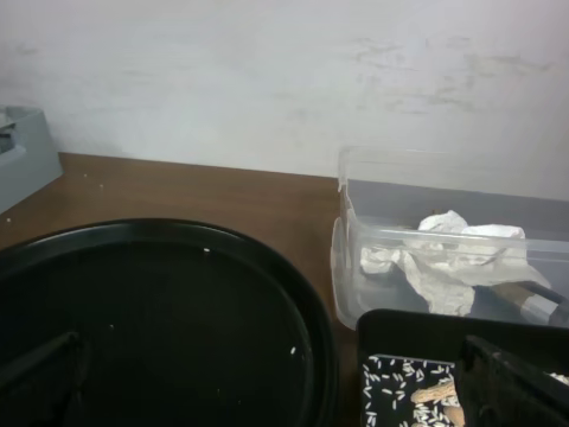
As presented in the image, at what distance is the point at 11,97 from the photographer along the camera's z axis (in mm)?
651

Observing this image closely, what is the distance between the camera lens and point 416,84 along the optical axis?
54.0 centimetres

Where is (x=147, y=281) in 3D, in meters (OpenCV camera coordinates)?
(-0.136, 0.068, 0.376)

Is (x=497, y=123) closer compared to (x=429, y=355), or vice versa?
(x=429, y=355)

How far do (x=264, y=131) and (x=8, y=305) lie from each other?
1.337 ft

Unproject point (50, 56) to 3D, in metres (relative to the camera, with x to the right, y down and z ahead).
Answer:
(-0.380, -0.255, 0.605)

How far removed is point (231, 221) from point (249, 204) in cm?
5.0

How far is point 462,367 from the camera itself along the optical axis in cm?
9.4

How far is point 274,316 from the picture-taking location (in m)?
0.34

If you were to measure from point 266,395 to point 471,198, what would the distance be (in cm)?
43.3

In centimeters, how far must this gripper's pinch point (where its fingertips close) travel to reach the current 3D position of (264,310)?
25.8

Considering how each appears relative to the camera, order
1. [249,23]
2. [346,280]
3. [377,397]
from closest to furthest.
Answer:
[377,397]
[346,280]
[249,23]

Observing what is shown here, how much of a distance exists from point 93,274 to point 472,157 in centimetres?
52.3

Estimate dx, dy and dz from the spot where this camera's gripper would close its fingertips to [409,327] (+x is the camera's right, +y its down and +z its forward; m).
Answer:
(0.100, 0.053, 0.205)

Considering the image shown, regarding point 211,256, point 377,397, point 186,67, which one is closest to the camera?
point 377,397

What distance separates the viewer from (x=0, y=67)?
2.055ft

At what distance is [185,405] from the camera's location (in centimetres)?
26.3

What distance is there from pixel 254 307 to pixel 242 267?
61mm

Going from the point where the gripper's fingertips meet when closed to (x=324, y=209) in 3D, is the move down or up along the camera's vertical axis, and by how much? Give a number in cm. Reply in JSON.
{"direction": "up", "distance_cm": 4.0}

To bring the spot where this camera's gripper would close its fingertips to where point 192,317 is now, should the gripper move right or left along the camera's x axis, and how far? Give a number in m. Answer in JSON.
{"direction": "left", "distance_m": 0.078}

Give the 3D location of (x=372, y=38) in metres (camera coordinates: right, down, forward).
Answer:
(0.118, -0.236, 0.520)

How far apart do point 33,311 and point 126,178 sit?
0.30 m

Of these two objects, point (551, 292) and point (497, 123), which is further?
point (497, 123)

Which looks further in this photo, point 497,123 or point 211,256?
point 497,123

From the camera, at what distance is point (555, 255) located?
0.919ft

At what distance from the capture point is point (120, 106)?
0.63 m

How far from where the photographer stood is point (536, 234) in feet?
1.69
